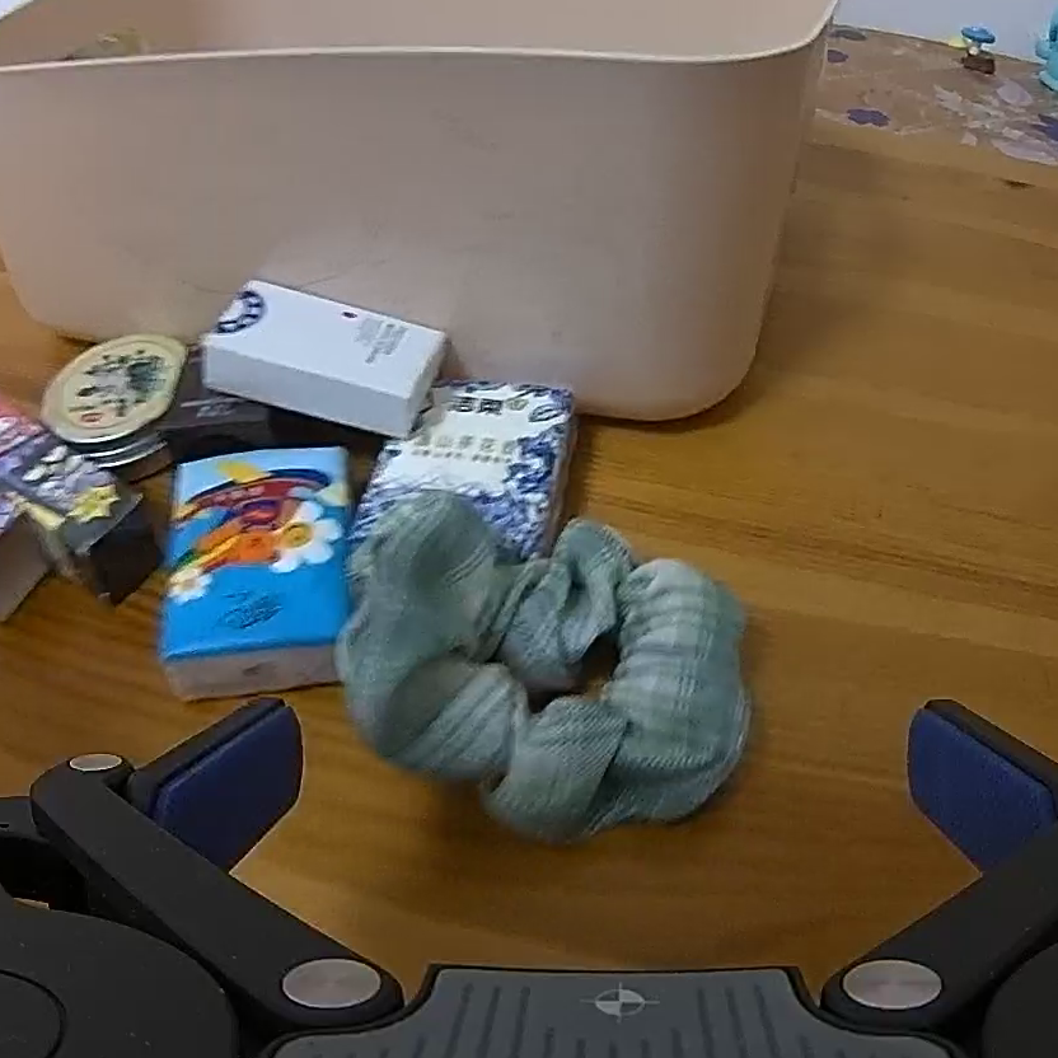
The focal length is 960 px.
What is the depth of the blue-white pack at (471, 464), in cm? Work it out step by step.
Actual size ≈ 5.0 cm
Edge pixels: (379, 454), (567, 475)
Size in pixels = √((567 − 379)² + (475 − 454)²) = 189 px
Distance = focal length × actual size ÷ size in pixels = 960 × 5.0 ÷ 189 = 25.4 cm
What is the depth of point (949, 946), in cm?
6.2
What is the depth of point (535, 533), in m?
0.228
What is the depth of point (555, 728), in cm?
18.2
